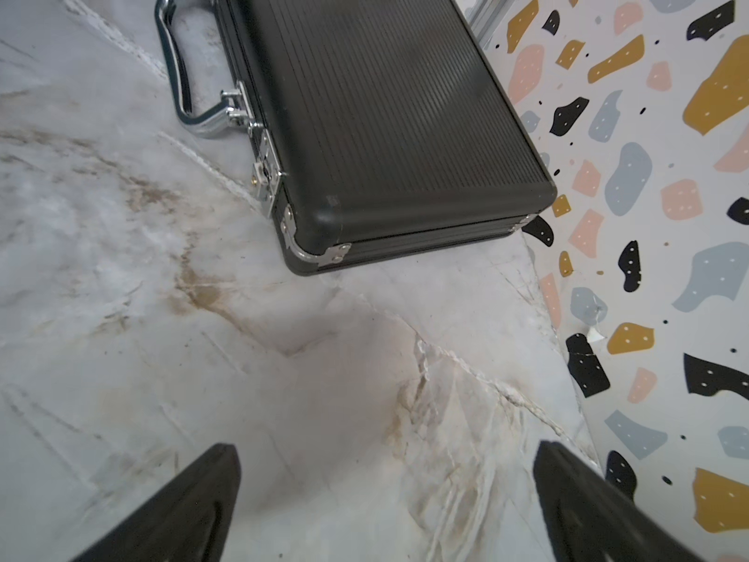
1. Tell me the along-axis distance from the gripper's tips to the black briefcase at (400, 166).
4.6 inches
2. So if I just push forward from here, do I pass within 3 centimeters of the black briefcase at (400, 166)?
no
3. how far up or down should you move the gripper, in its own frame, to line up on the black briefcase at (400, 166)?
2.4 inches up
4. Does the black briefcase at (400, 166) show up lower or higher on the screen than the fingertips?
higher
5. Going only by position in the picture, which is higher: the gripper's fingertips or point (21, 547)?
the gripper's fingertips
